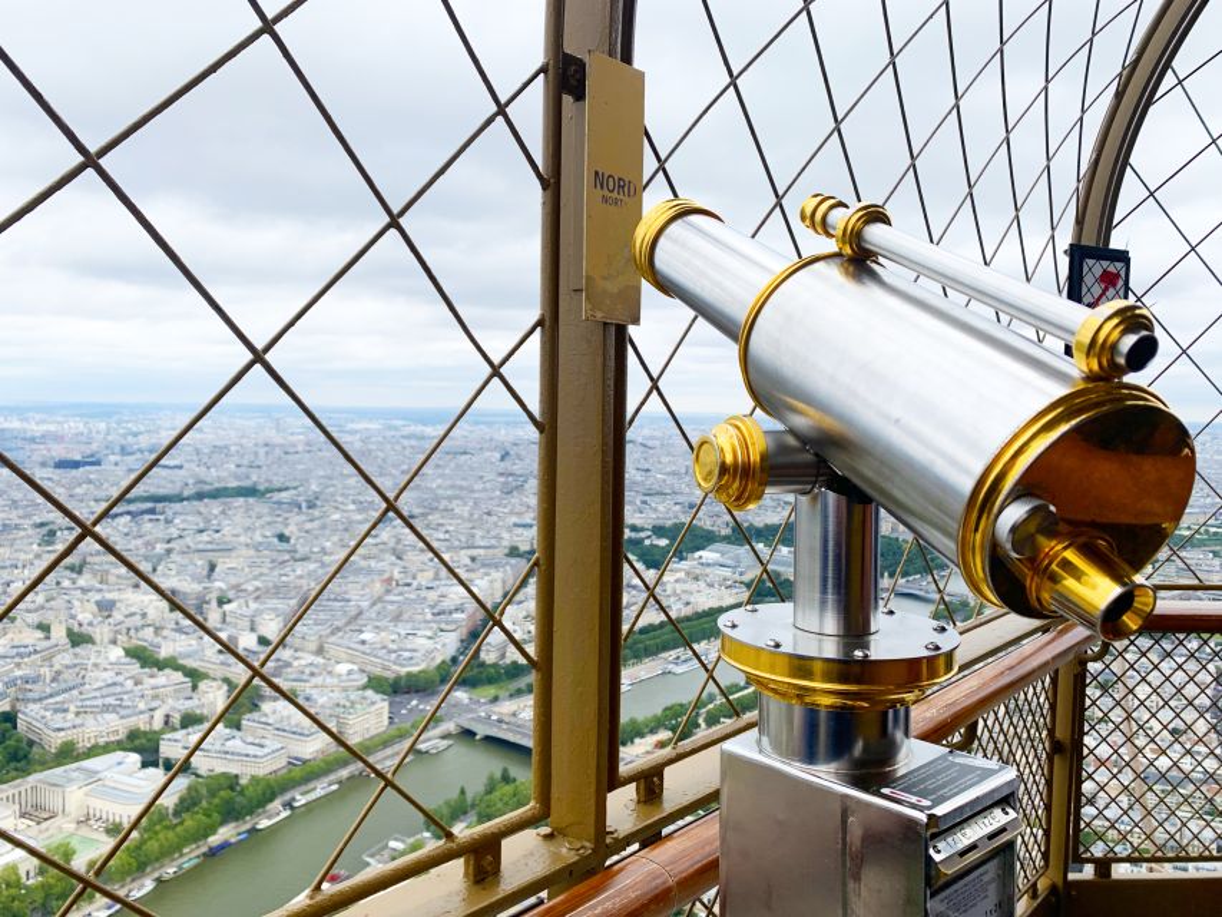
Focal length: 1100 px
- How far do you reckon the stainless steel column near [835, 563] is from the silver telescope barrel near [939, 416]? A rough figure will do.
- Roughly 22 cm
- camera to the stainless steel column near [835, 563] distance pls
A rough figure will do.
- Roughly 99 cm
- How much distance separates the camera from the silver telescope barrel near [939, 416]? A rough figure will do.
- Roughly 81 cm
